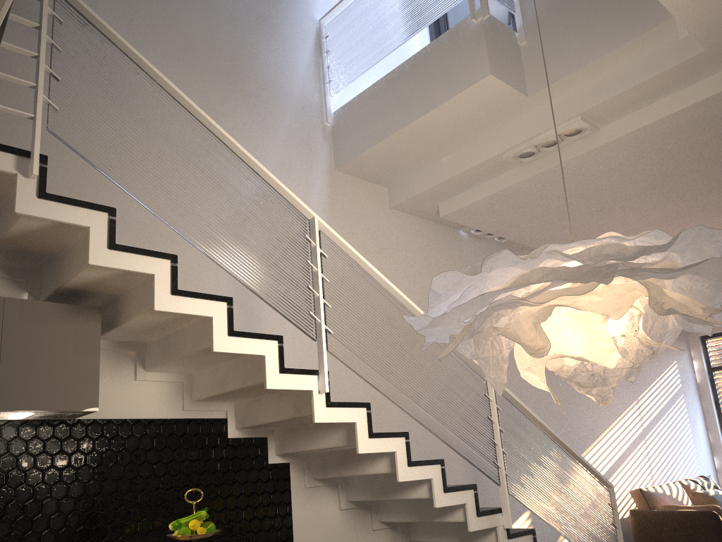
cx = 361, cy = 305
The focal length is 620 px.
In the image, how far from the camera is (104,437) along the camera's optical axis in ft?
11.1

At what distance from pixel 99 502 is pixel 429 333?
7.14 feet

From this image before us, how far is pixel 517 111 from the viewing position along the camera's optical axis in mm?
4514

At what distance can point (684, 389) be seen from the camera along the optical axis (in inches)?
356

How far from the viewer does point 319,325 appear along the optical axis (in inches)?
133

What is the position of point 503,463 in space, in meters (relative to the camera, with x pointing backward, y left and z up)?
(-4.16, -0.95, -1.05)

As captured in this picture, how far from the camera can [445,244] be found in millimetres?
5960

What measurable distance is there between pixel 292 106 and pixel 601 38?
7.62ft

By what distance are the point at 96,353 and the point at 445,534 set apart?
2716 millimetres

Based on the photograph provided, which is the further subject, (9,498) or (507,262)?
(9,498)

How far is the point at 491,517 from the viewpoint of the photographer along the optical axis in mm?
4049

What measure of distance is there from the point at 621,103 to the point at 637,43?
1.32ft

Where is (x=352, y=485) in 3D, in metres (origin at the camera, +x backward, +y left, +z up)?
(-4.35, 0.06, -1.26)

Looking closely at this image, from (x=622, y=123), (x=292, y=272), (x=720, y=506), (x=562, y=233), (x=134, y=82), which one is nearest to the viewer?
(x=134, y=82)

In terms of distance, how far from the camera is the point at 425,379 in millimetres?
3859

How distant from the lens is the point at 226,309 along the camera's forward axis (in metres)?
3.07

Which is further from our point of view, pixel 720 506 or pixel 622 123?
pixel 720 506

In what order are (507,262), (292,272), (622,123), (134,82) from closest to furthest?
(507,262) < (134,82) < (292,272) < (622,123)

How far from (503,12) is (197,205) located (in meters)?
4.24

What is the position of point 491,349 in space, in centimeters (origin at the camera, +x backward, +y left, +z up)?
(-210, -44, -15)

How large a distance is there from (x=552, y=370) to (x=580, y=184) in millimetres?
3398

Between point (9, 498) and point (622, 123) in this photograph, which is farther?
point (622, 123)

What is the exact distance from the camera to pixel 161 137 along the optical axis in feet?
9.83
